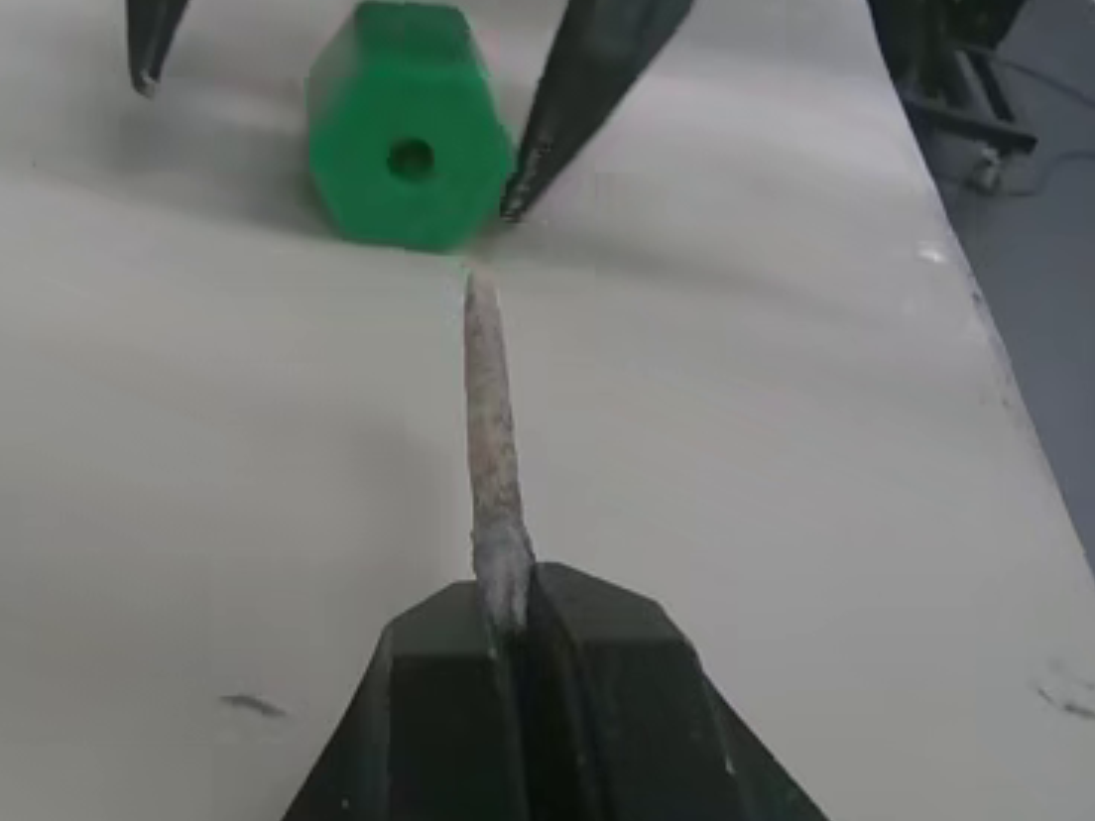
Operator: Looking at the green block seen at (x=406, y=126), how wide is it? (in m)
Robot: 0.028 meters
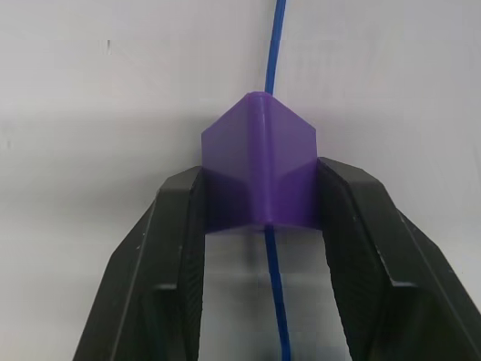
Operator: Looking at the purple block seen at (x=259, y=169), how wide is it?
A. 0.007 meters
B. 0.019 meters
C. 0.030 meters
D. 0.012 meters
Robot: C. 0.030 meters
